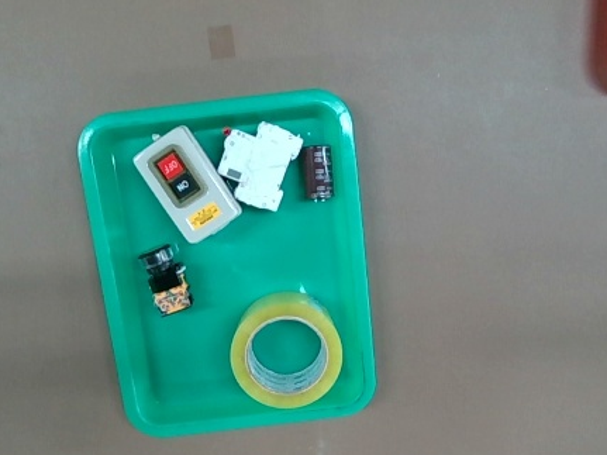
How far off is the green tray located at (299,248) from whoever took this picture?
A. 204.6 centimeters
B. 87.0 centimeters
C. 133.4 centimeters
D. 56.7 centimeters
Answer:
D.
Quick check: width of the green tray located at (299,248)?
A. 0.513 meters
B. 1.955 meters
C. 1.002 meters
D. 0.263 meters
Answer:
D.
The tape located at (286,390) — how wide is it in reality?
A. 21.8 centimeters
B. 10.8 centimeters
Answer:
B.
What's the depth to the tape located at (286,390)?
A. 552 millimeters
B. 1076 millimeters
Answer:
A.
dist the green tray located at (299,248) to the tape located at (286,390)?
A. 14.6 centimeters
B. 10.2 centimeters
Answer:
A.
